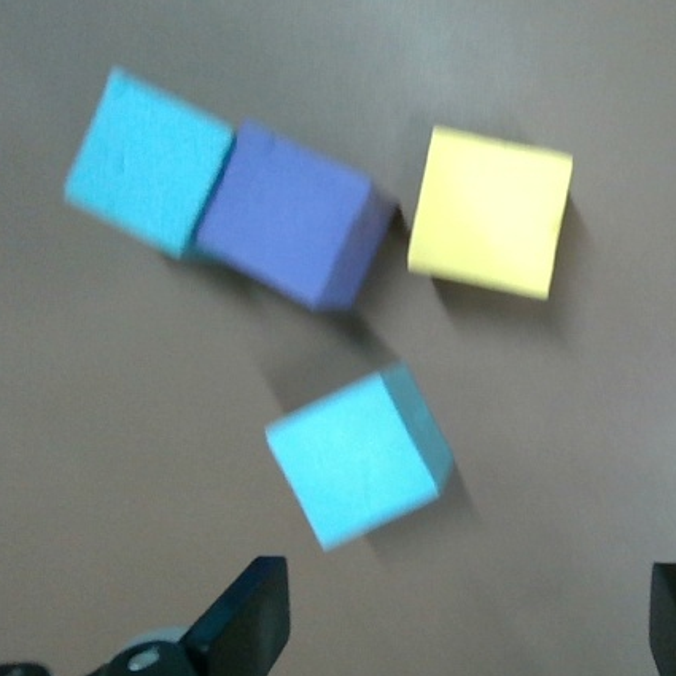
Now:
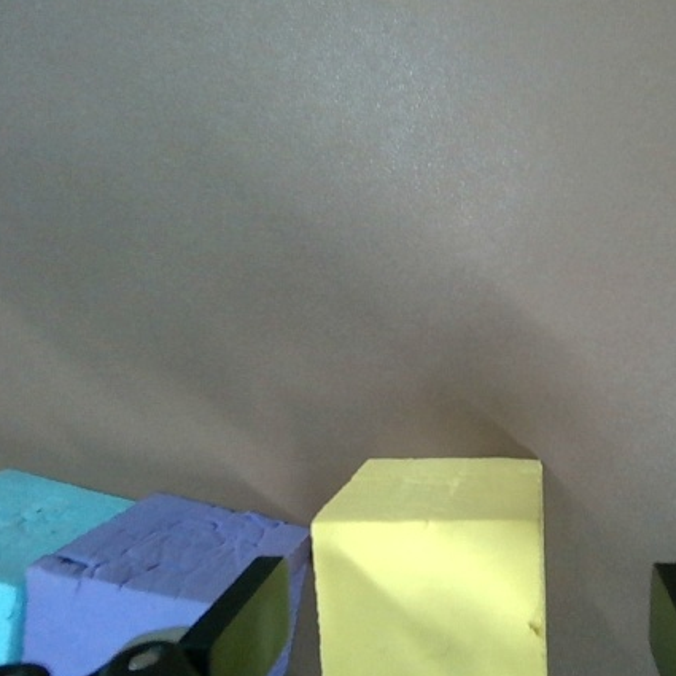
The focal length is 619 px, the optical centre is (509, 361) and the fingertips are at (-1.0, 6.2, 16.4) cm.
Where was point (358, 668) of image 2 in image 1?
[435, 229]
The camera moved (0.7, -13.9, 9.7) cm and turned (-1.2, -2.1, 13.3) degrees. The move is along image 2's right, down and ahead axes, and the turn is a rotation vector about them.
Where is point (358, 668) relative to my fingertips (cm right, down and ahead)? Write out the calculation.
Same point in image 1: (435, 229)
Lens distortion: small
Without the rotation = (435, 229) rotated by (1.2, 2.1, -13.3) degrees = (428, 234)
Disparity in y = 234 − 668 = -434 px
Pixels from centre = 234 − 361 = -127 px
Depth = (focal length × move down − pixels from centre × move ahead) ÷ disparity = (619 × (-13.9) − (-127) × 9.7) ÷ (-434) = (-8604.1 − (-1231.9)) ÷ (-434) = -7372.2 ÷ (-434) = 17.0 cm
Right of the camera = (x − centre x) × depth ÷ focal length = (358 − 509) × 17.0 ÷ 619 = -4.1 cm
Down from the camera = (y − centre y) × depth ÷ focal length = (668 − 361) × 17.0 ÷ 619 = 8.4 cm
From the fingertips = (right, down, depth) − fingertips = (-4.1, 8.4, 17.0) − (-1.0, 6.2, 16.4) = (-3.1, 2.2, 0.6) cm
Between the fingers? no
